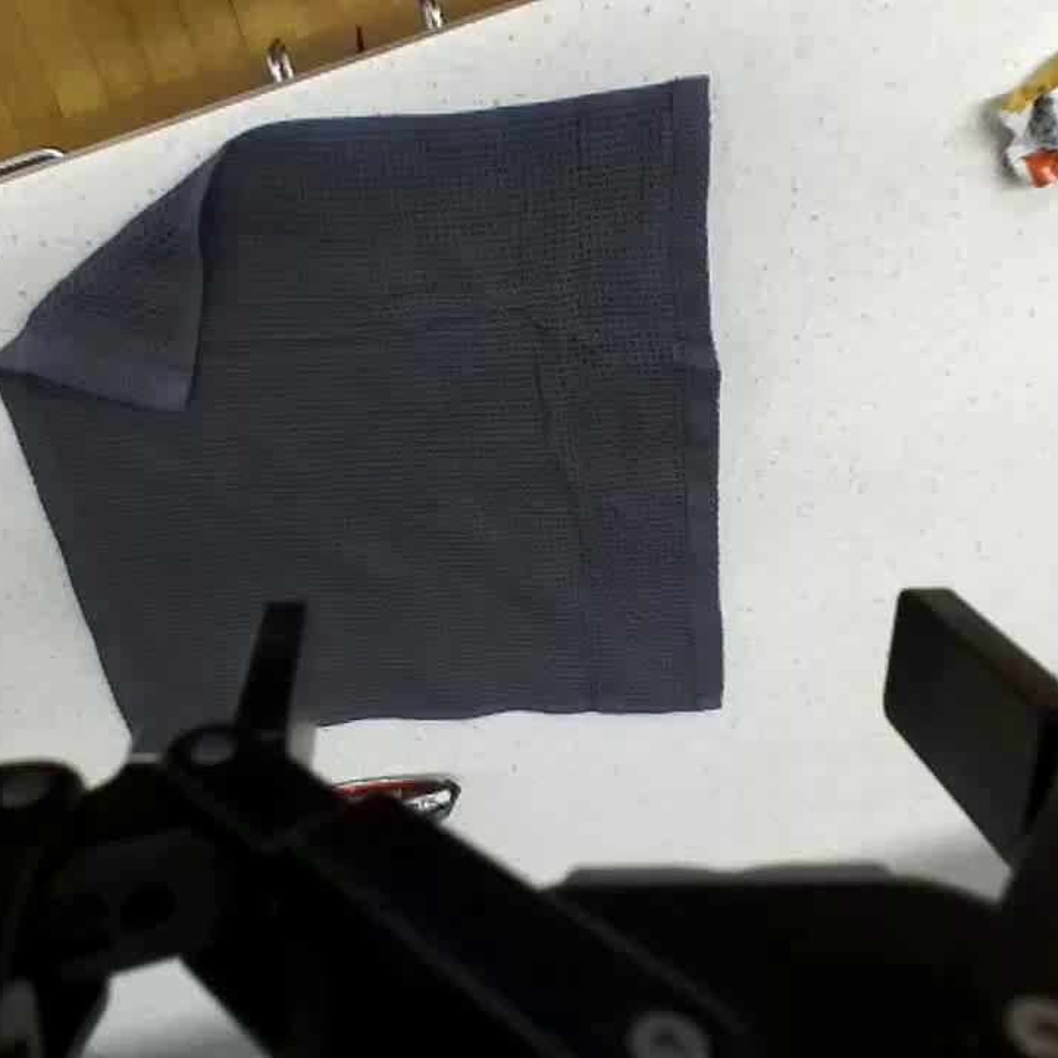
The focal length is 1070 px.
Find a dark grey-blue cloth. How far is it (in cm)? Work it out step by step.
Pixel: (362, 379)
Edge pixels: (21, 442), (716, 392)
Span in pixels = √((716 - 21)² + (442 - 392)²) = 697 px
Real span ≈ 34.4 cm
Distance from the camera = focal length × real span / span in pixels = 1070 × 34.4 / 697 = 52.8 cm
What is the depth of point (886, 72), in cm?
46.8
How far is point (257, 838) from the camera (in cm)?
9.7
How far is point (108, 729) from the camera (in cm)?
62.0
